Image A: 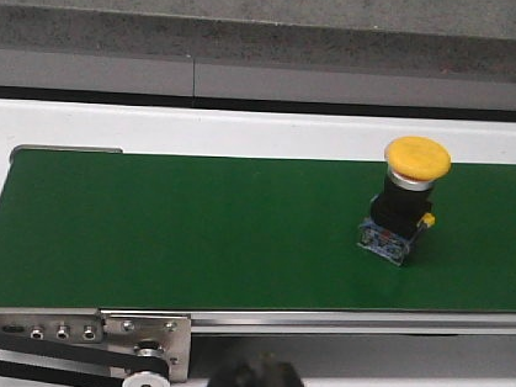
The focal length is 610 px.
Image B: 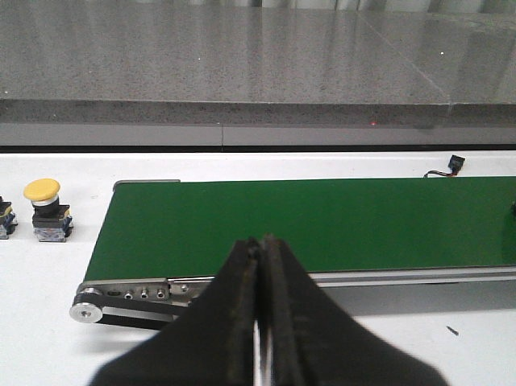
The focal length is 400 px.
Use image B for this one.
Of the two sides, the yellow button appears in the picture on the left.
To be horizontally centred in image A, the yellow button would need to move left.
